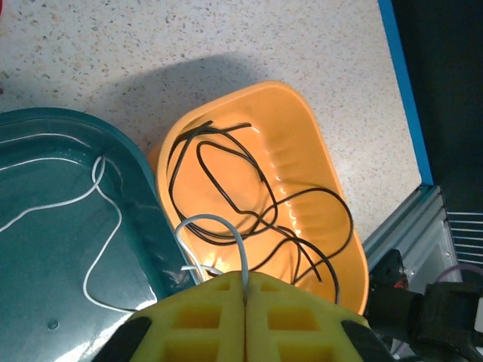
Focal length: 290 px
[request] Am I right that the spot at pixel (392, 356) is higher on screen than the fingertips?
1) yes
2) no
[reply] 2
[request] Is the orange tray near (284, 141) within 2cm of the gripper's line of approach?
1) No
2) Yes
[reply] 1
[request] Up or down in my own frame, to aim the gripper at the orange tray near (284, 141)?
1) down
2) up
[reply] 1
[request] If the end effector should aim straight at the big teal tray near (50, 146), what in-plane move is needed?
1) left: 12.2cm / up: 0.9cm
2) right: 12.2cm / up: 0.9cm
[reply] 1
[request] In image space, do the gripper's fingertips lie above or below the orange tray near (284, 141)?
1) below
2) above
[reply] 1
